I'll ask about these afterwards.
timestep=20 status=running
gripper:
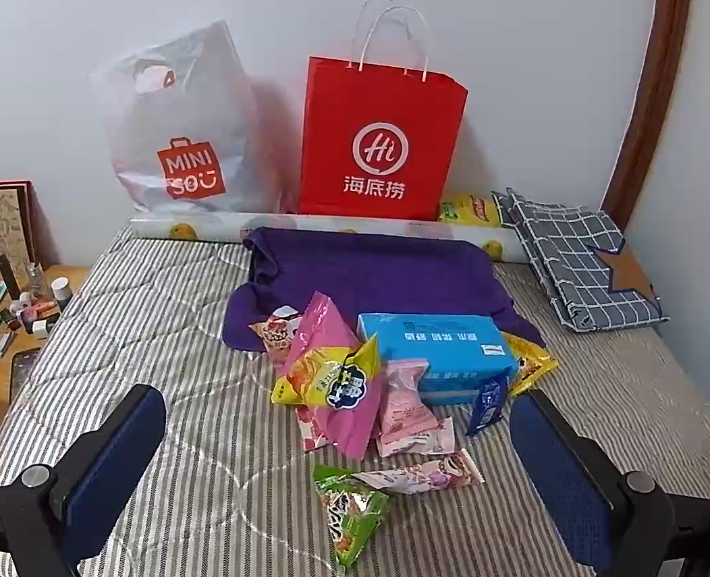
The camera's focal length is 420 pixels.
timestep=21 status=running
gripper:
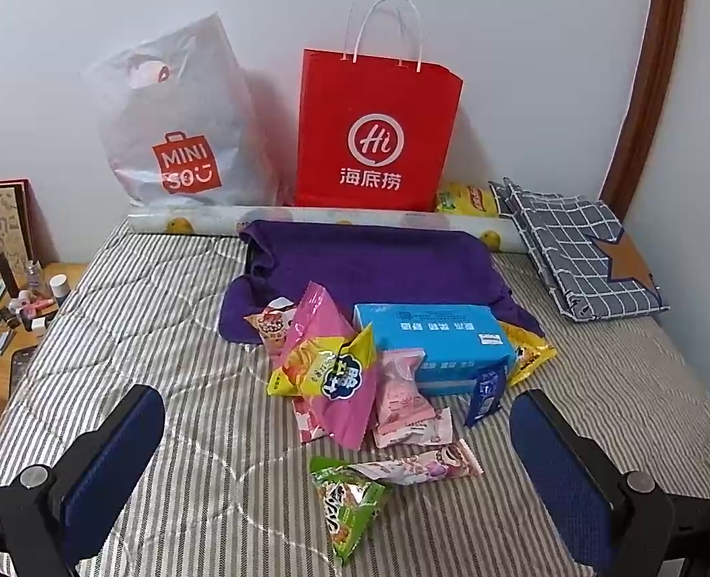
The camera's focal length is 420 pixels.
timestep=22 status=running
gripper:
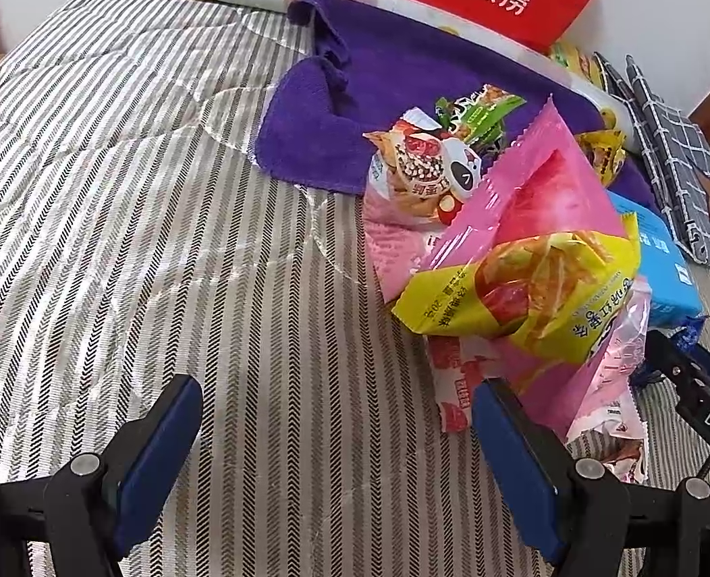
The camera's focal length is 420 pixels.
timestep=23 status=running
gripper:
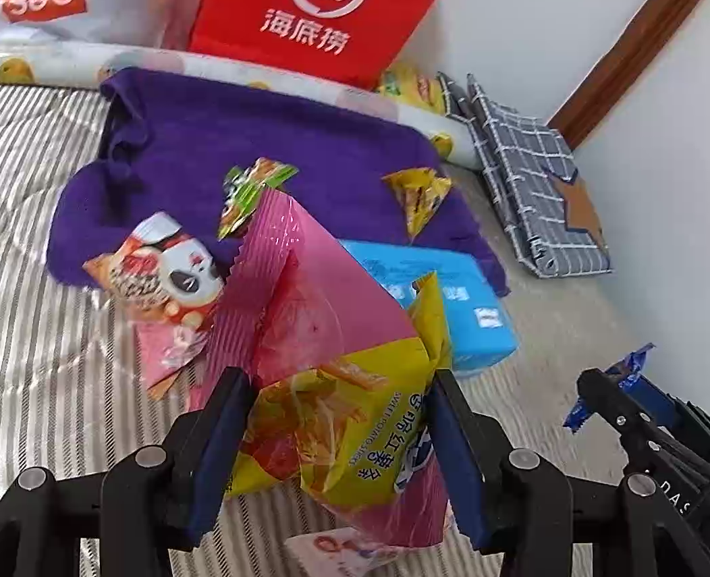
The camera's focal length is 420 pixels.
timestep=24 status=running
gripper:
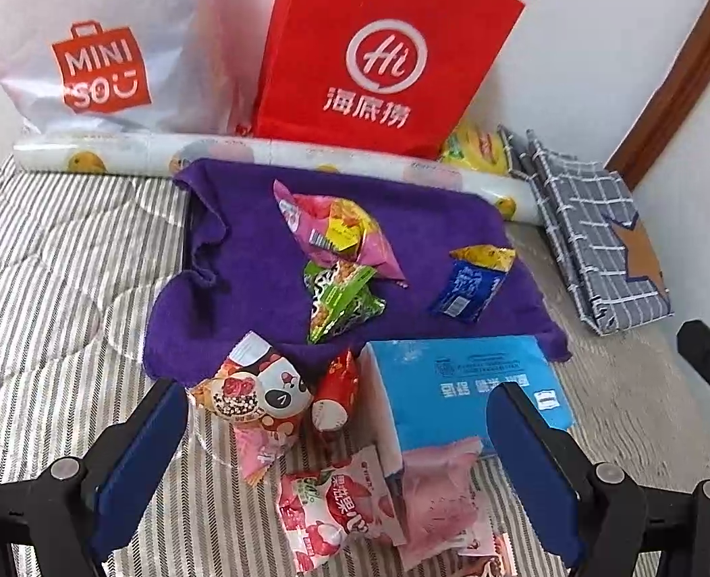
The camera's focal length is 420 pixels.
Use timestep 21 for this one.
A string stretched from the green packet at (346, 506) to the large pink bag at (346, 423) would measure 7.6 cm.
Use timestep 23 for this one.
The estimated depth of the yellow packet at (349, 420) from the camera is 10.2 cm.
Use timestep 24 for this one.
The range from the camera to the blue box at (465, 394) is 26.2 cm.
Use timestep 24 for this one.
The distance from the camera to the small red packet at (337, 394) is 24.6 cm.
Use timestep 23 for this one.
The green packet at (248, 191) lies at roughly 25.8 cm from the camera.
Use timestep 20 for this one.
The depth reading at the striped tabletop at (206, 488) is 29.7 cm.
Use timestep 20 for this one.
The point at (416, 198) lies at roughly 66.0 cm from the camera.
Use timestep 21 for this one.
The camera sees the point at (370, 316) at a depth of 41.2 cm.
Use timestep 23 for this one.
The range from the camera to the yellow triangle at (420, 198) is 36.8 cm.
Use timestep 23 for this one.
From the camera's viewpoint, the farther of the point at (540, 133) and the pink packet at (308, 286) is the point at (540, 133).
